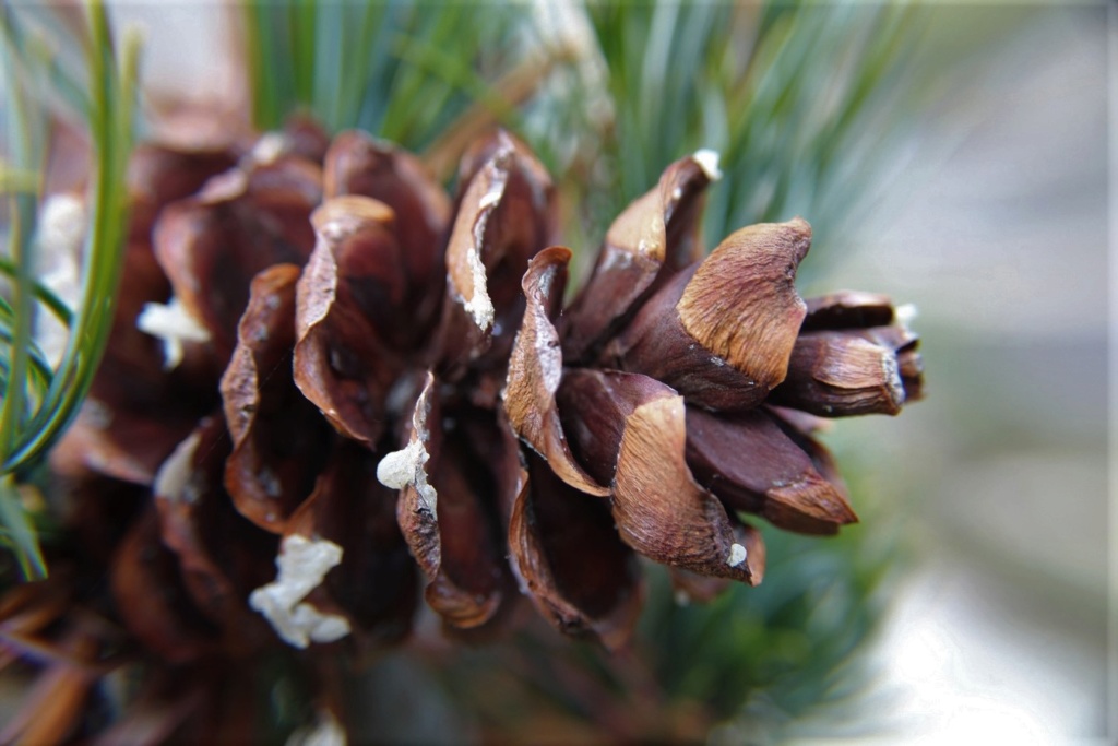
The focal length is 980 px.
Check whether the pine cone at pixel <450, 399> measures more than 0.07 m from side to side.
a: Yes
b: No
b
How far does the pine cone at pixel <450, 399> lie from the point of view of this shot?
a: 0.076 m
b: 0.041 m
a
